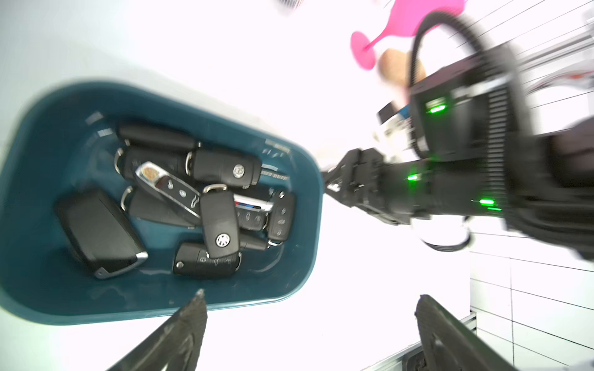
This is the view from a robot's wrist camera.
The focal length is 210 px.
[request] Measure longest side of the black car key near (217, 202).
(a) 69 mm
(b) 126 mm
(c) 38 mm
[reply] a
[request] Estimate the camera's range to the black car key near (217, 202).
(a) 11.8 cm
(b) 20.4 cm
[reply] b
